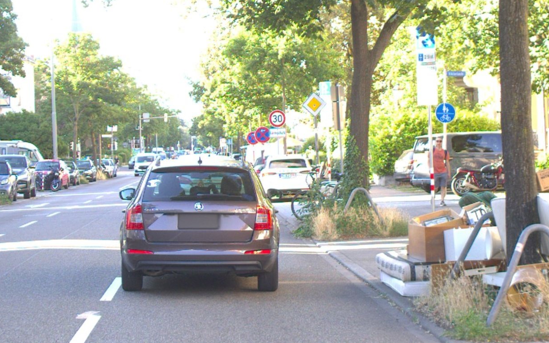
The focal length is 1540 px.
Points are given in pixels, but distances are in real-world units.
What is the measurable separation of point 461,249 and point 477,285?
2.08 metres

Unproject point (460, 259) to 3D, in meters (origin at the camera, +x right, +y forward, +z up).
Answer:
(1.91, 15.89, -0.90)

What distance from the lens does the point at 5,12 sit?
40.8m

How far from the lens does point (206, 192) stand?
51.7 feet

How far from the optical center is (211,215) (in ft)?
51.5

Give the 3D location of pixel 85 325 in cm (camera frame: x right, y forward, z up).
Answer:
(-168, 1361, -137)

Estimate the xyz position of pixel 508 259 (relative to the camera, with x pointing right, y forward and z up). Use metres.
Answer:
(2.32, 15.32, -0.87)

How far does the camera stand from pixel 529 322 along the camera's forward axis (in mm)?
12644

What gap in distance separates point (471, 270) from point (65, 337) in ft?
14.2

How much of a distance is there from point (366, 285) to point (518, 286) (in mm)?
5592

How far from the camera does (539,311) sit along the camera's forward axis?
12681 mm

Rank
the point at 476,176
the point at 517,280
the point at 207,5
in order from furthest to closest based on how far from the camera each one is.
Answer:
the point at 207,5
the point at 476,176
the point at 517,280

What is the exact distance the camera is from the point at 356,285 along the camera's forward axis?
1800 centimetres

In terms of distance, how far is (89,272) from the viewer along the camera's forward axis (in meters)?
19.7

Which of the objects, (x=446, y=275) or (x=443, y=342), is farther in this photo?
(x=446, y=275)

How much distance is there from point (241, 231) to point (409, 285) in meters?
1.96

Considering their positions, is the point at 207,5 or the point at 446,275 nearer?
the point at 446,275

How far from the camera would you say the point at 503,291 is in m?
13.6

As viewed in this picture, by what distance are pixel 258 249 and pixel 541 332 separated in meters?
4.15

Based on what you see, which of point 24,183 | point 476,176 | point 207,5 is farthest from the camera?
point 207,5

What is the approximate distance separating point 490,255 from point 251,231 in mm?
2420

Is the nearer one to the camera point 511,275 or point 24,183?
point 511,275

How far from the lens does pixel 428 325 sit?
13.9 m
